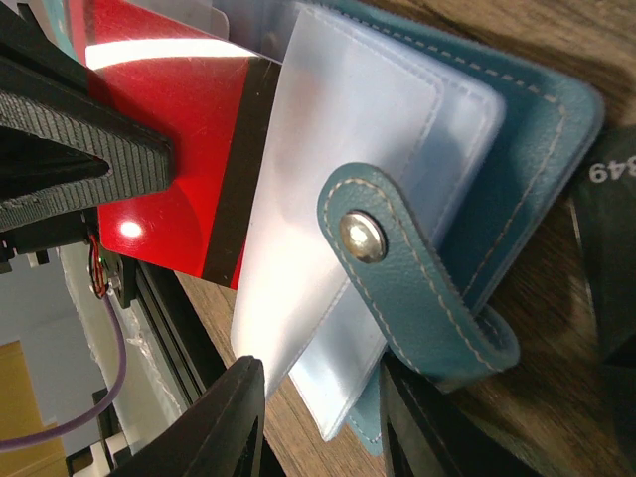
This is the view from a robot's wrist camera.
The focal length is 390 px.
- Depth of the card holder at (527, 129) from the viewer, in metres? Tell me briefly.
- The camera is separated from the card holder at (527, 129) by 0.057m.
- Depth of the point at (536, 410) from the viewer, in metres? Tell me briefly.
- The camera is separated from the point at (536, 410) by 0.073m.
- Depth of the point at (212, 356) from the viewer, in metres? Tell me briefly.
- The camera is separated from the point at (212, 356) by 0.230m.
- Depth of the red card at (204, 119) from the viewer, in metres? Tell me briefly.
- The camera is separated from the red card at (204, 119) by 0.099m.
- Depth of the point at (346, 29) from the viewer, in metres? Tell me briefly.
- The camera is separated from the point at (346, 29) by 0.075m.
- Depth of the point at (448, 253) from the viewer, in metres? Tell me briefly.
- The camera is separated from the point at (448, 253) by 0.072m.
